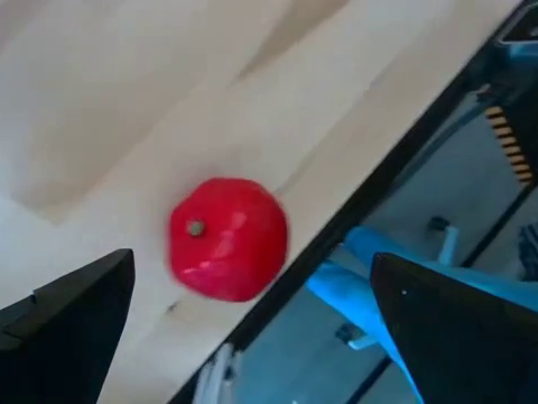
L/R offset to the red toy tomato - 0.010 meters left
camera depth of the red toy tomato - 0.173 meters
